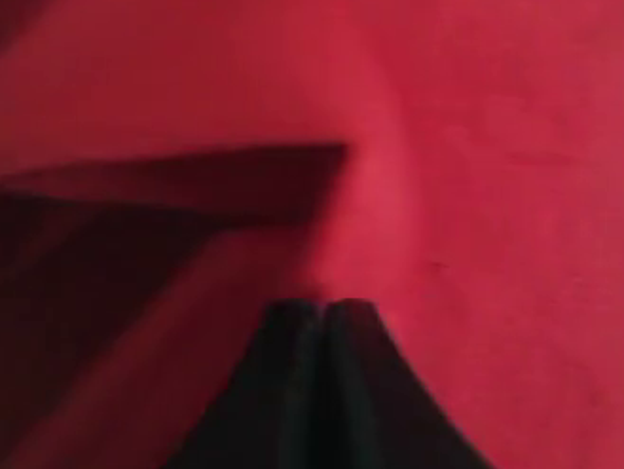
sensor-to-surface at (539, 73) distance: 8.7 inches
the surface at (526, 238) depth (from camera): 9.0 inches
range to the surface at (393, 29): 8.6 inches
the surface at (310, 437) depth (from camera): 3.7 inches
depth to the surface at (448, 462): 3.3 inches
